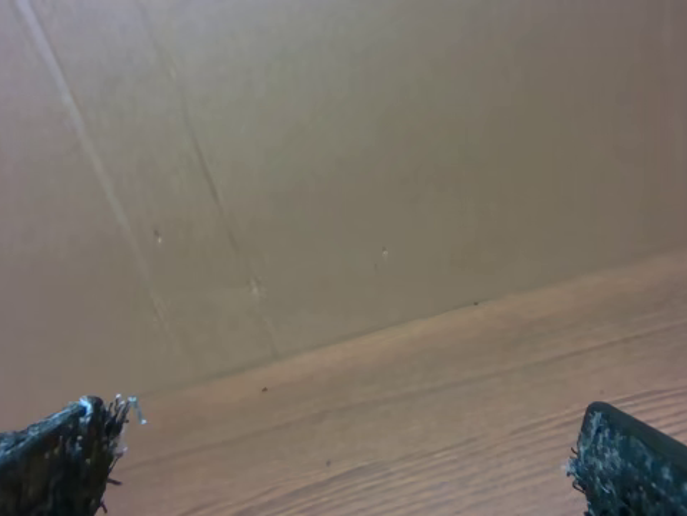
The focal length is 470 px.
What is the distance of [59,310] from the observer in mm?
685

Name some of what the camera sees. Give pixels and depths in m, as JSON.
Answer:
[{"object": "cardboard wall", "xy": [329, 171], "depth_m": 0.614}]

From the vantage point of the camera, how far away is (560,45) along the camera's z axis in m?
0.559

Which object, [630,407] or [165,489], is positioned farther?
[165,489]

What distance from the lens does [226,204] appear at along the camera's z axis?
63.2 centimetres

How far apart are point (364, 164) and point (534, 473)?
1.322 ft

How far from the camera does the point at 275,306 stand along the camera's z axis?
67.1 cm

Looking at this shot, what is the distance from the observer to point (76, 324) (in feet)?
2.266

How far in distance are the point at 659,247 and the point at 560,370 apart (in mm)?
299

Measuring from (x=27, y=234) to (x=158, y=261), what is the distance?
18.4 centimetres

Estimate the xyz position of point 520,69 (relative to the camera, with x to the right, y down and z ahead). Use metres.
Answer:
(0.220, -0.234, 0.569)

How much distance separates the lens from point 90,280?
67.0 centimetres

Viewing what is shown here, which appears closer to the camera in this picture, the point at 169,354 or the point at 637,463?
the point at 637,463

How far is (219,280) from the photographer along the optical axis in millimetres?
663

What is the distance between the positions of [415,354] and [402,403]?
0.302 ft

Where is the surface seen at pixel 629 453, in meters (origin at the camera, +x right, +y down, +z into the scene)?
(0.048, 0.033, 0.077)

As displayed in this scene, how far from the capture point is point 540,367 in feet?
1.582

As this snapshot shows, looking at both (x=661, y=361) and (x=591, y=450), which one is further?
(x=661, y=361)
